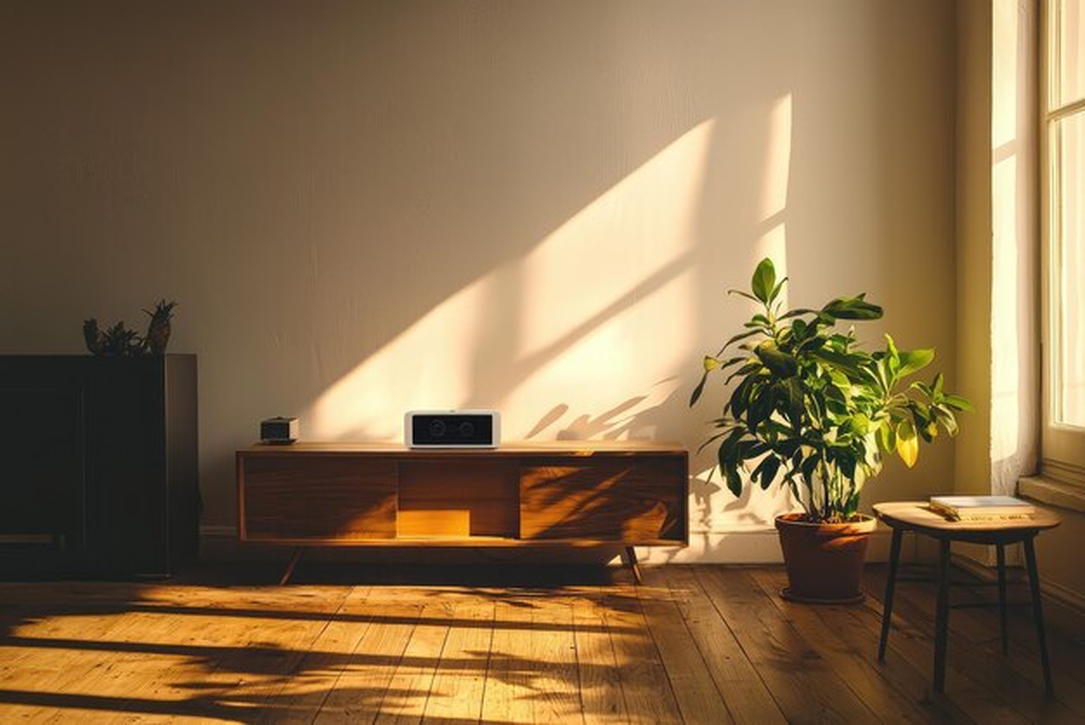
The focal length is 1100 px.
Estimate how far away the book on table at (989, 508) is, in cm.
280.1
